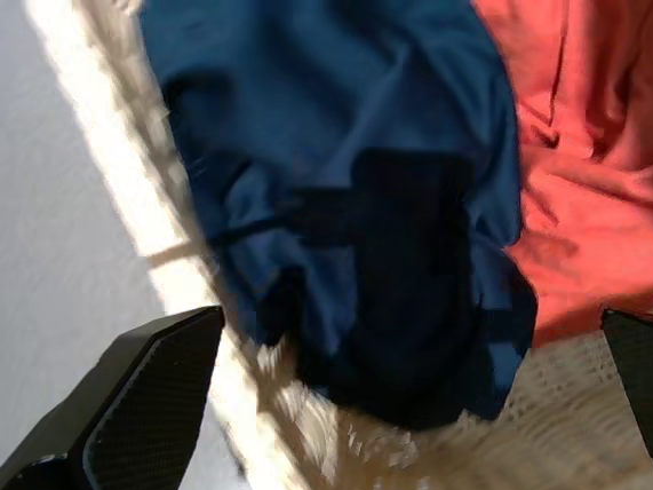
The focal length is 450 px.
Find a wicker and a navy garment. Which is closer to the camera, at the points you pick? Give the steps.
Wicker: at (560, 474), depth ≈ 19.8 cm
Navy garment: at (347, 126), depth ≈ 17.5 cm
Depths: 17.5 < 19.8
Closer to the camera: navy garment
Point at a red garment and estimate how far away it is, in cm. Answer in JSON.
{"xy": [623, 91], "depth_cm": 17.4}
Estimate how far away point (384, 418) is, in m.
0.219
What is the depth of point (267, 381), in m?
0.183
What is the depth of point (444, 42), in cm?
17.7
